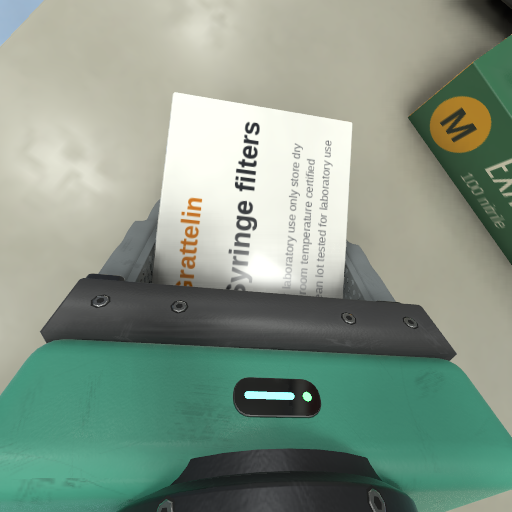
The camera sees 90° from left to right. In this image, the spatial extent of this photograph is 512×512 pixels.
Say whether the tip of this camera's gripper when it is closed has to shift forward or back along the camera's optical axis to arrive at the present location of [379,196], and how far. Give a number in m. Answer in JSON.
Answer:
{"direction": "forward", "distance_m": 0.063}

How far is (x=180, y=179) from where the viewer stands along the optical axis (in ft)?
0.379

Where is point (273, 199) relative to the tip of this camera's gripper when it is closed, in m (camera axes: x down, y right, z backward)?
(-0.005, 0.013, 0.042)

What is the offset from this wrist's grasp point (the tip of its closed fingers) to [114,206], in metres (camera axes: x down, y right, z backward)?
(-0.017, -0.105, -0.033)

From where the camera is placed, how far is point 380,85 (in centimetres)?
23.5

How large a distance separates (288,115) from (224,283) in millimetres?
88

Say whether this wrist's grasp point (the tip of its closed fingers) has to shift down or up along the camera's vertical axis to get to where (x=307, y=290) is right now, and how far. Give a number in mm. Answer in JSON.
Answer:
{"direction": "down", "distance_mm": 38}

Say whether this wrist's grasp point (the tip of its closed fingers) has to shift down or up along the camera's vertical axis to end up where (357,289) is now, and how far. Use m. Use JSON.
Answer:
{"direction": "down", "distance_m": 0.037}

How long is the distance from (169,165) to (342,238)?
8.8 centimetres

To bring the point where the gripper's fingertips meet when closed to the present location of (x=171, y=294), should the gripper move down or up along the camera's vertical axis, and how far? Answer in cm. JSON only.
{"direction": "down", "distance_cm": 3.3}

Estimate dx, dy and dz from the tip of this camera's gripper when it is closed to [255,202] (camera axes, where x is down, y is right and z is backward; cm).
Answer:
(-0.4, 0.4, 4.4)

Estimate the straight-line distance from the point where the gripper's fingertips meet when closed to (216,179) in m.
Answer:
0.050

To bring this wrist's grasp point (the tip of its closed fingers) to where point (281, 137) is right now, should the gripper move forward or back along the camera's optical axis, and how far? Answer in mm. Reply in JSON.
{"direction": "back", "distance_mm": 40}

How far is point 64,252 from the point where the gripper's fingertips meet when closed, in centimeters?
14.2

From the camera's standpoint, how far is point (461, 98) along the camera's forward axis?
192mm

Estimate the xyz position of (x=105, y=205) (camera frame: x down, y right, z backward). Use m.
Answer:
(-0.039, -0.116, -0.195)

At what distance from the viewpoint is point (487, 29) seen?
25.5 centimetres

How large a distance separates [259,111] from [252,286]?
8.4cm

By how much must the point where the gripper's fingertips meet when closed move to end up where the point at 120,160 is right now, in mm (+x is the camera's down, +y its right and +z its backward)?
(-53, -102, -36)

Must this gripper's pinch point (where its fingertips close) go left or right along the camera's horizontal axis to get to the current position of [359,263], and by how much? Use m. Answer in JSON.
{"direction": "right", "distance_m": 0.056}
